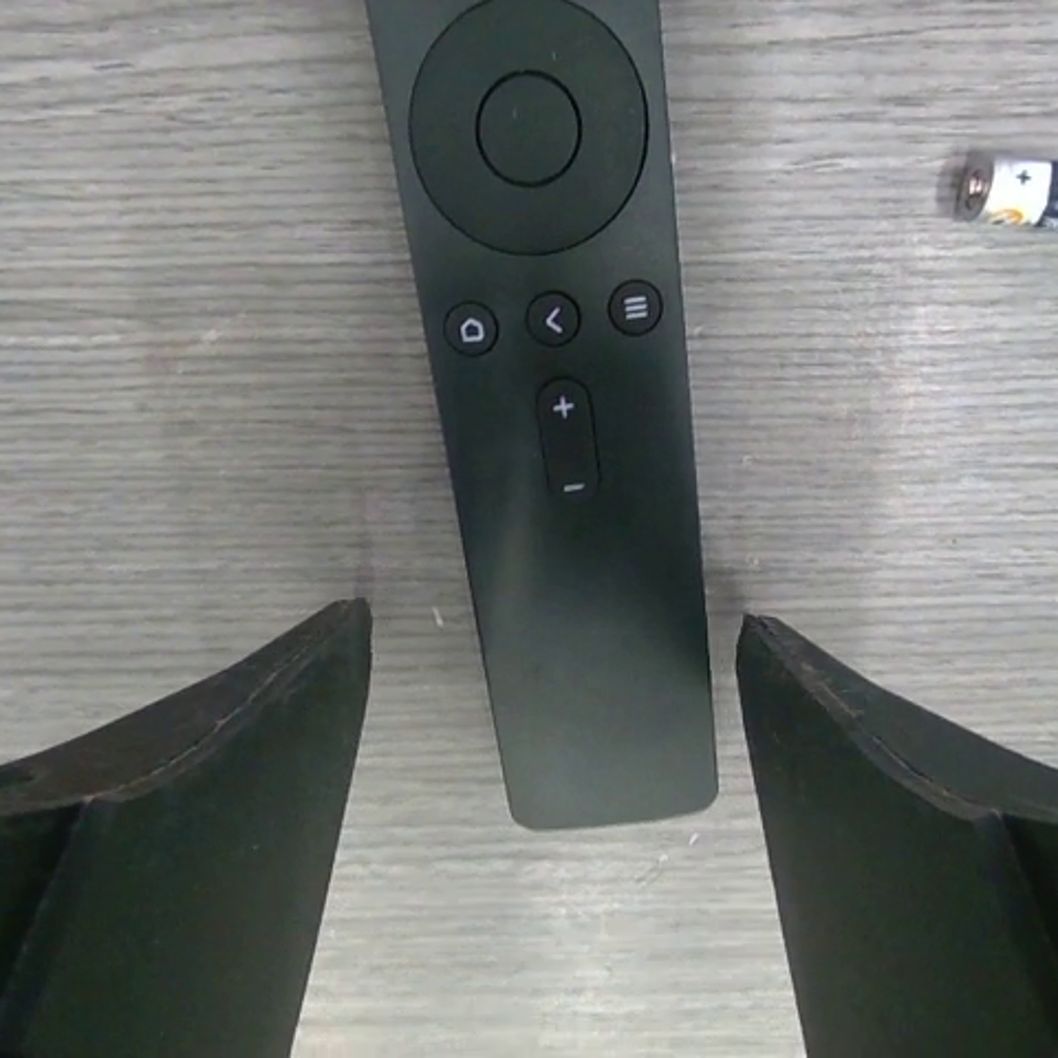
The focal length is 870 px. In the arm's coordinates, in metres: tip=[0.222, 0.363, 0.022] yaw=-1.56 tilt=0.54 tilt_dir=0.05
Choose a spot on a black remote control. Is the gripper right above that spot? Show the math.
Black remote control: at (527, 104)
Going straight down, the gripper lands at: (551, 632)
Offset right in the image ≈ -0.003 m
Offset up in the image ≈ 0.082 m
Image right, in the arm's axes = (cos(yaw), sin(yaw)) = (cos(-1.56), sin(-1.56)) = (0.011, -1.000)
Image up, in the arm's axes = (-sin(yaw), cos(yaw)) = (1.000, 0.011)
Move = offset right × image right + offset up × image up = -0.003 × (0.011, -1.000) + 0.082 × (1.000, 0.011) = (0.082, 0.004) m
Target = tip + move = (0.222, 0.363) + (0.082, 0.004) = (0.304, 0.367) m
Length of the move = √(0.082² + 0.004²) = 0.082 m
Lined up (within 0.02 m)? 0.082 ≥ 0.02, so no
